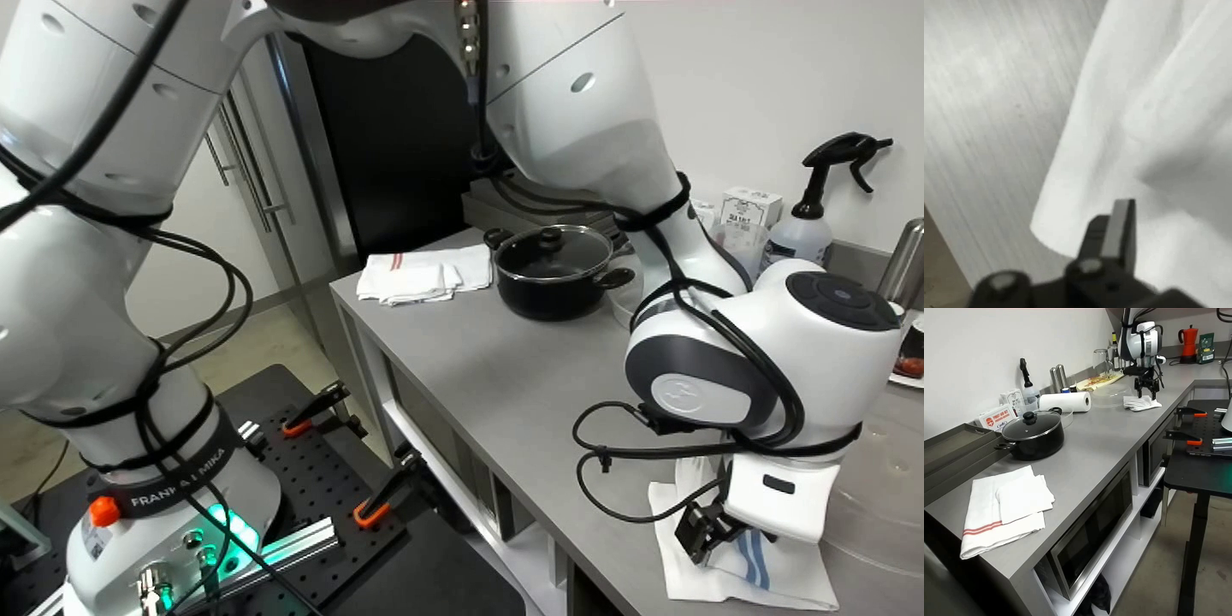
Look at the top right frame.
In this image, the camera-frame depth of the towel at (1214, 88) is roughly 15.7 cm.
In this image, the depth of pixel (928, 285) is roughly 141.9 cm.
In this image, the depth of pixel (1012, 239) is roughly 20.4 cm.
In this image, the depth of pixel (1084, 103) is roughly 17.7 cm.
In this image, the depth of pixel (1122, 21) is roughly 16.6 cm.
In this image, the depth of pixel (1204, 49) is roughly 15.8 cm.
